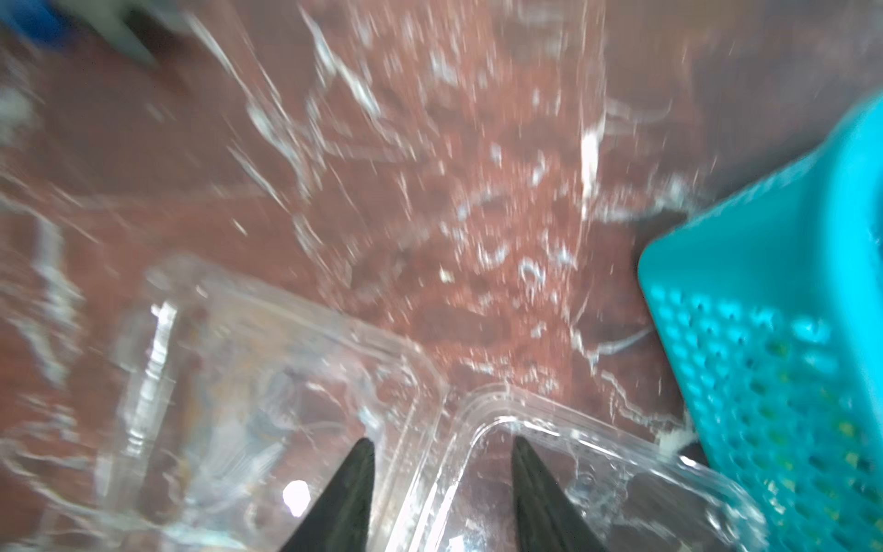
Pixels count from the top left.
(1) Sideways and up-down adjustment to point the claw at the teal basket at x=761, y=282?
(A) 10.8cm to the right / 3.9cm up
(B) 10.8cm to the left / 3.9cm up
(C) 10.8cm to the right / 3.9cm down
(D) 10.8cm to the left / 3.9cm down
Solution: (A)
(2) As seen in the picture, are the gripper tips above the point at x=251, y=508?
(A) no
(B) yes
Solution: (B)
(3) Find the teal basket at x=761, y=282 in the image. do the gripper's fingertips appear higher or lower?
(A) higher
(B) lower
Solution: (B)
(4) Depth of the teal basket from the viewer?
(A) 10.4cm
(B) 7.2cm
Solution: (A)
